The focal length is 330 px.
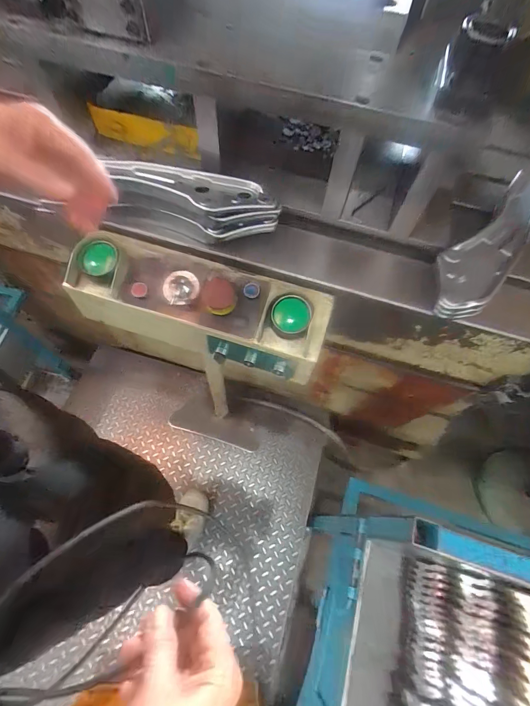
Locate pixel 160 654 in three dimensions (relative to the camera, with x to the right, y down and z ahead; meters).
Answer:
(-0.072, 0.207, 0.227)

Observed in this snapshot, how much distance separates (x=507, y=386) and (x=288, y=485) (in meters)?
0.766

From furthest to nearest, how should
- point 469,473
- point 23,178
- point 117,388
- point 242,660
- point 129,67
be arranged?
point 469,473
point 117,388
point 242,660
point 129,67
point 23,178

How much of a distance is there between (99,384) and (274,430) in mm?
724

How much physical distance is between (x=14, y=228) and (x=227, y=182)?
0.535m

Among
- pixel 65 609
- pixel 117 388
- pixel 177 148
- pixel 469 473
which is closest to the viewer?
pixel 65 609

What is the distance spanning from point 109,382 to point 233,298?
94.4 centimetres

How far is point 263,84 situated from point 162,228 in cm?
30.2

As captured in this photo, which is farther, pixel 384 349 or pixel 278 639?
pixel 278 639

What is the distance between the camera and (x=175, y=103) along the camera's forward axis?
2.526 feet

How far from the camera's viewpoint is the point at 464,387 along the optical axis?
2.576 ft

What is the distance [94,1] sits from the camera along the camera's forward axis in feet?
1.638

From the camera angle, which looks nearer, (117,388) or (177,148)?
(177,148)

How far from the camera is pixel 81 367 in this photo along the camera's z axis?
1376mm

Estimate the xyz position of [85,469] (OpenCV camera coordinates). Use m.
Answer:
(-0.185, 0.120, 0.340)

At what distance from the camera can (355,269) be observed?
67.9 centimetres

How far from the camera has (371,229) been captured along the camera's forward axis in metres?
0.657

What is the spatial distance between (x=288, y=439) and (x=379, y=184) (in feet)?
2.909

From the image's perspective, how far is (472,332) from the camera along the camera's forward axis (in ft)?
1.994

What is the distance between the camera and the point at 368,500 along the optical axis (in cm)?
86.5

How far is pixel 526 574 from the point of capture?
47.5 centimetres

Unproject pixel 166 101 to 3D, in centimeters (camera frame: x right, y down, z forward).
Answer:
(-23.5, -60.1, 79.0)

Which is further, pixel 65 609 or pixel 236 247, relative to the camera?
pixel 236 247
